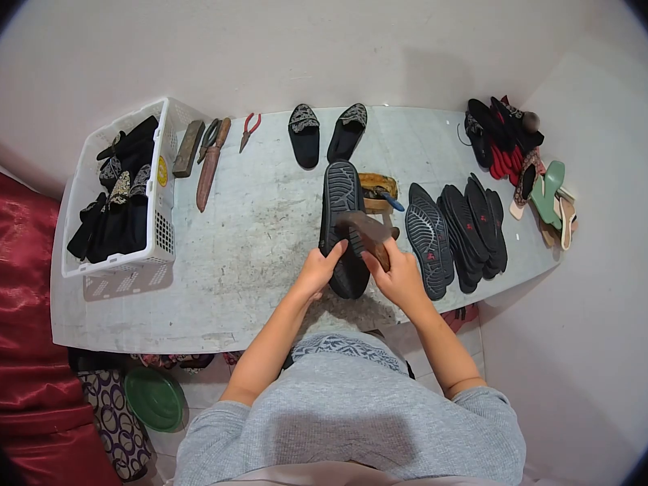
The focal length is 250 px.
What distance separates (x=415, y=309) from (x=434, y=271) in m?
0.281

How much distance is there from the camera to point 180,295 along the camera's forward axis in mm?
533

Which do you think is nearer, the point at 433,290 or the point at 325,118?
the point at 433,290

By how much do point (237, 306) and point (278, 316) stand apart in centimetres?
21.1

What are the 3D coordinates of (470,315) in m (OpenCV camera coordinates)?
(0.868, 0.434, 1.252)

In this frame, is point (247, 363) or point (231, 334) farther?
point (231, 334)

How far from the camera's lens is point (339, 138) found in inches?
26.42

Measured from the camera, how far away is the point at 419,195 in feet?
2.105

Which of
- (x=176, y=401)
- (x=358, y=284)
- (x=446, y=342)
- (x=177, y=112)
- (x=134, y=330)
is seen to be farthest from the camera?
(x=176, y=401)

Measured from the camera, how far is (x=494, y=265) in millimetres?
563

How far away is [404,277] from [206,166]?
1.897ft

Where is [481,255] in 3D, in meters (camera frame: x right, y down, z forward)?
(0.401, 0.032, 0.542)

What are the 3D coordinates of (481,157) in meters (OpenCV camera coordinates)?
(0.543, -0.295, 0.701)

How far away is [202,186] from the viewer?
602 millimetres

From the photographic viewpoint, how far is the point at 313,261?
0.418 meters

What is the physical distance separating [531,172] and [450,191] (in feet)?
1.261

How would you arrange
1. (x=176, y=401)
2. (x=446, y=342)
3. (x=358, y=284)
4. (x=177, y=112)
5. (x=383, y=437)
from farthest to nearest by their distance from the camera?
(x=176, y=401)
(x=177, y=112)
(x=358, y=284)
(x=446, y=342)
(x=383, y=437)

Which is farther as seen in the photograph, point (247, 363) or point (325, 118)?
point (325, 118)

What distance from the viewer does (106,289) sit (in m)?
0.509

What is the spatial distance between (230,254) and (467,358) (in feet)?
1.782

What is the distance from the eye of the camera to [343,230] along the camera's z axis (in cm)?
42.5

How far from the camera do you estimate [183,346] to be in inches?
19.40

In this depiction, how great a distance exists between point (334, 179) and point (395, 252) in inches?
6.71
